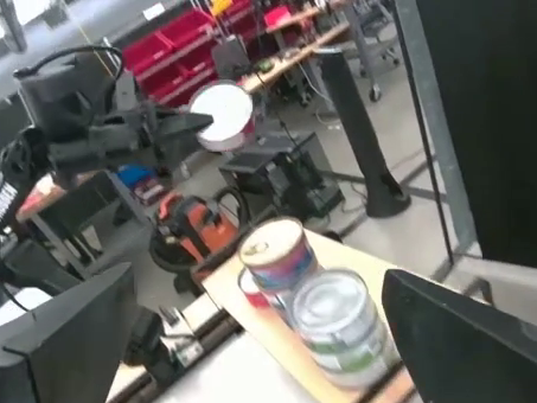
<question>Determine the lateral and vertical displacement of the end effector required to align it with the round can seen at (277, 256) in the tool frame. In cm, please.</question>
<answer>4.6 cm to the right, then 14.1 cm down.</answer>
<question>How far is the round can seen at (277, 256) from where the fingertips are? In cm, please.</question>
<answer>33.1 cm.</answer>
